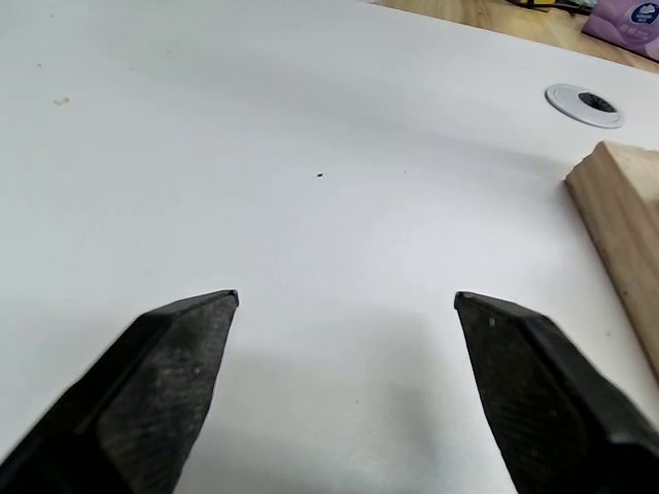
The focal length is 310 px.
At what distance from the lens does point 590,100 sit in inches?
9.29

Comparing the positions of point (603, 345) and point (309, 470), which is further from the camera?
point (603, 345)

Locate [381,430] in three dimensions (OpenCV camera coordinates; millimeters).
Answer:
(13, 48, 94)

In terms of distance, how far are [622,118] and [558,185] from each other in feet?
0.388

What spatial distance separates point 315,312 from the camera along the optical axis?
112 millimetres

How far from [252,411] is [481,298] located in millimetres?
73

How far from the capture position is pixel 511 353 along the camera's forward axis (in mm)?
69

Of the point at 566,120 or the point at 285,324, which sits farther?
the point at 566,120

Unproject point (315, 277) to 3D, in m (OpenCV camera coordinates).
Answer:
(-0.009, 0.003, 0.120)

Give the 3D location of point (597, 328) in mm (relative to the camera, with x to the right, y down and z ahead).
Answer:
(107, 24, 128)

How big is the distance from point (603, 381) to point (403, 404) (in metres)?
0.056

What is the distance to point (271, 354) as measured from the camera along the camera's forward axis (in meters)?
0.102

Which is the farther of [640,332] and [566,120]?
[566,120]

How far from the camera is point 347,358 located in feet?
0.341

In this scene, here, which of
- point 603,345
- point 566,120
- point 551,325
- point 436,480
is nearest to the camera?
point 551,325

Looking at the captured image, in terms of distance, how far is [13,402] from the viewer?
88mm

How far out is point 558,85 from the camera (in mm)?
242

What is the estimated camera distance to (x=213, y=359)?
0.266ft

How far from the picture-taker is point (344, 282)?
0.393ft

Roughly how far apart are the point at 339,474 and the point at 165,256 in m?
0.096

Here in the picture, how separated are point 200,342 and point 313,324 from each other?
41mm

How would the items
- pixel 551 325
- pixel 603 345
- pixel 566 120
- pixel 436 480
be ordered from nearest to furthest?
1. pixel 551 325
2. pixel 436 480
3. pixel 603 345
4. pixel 566 120
